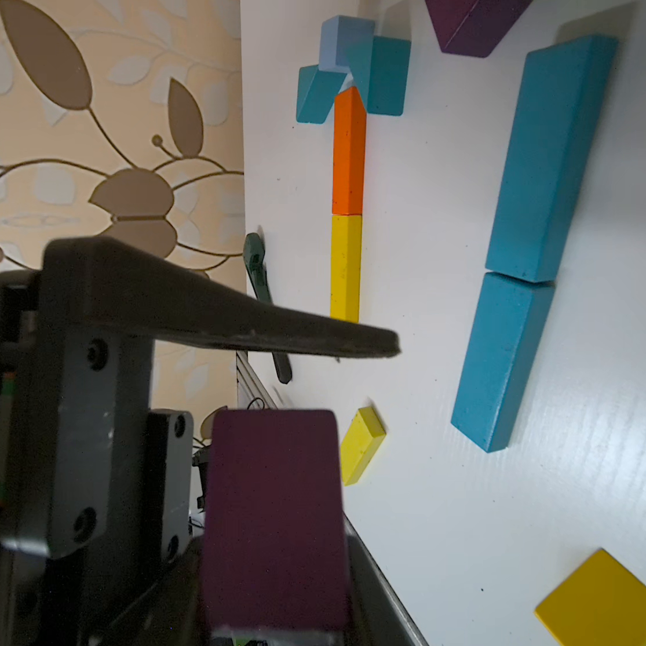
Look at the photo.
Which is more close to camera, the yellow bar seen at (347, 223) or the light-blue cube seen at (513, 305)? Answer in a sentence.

The yellow bar seen at (347, 223) and the light-blue cube seen at (513, 305) differ in depth, and the closer of them is the light-blue cube.

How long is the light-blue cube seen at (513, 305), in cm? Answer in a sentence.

End to end, the light-blue cube seen at (513, 305) spans about 9cm.

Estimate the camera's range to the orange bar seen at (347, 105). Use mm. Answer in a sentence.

The camera is separated from the orange bar seen at (347, 105) by 296mm.

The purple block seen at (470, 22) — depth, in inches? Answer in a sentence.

The z-distance from the camera to the purple block seen at (470, 22) is 7in.

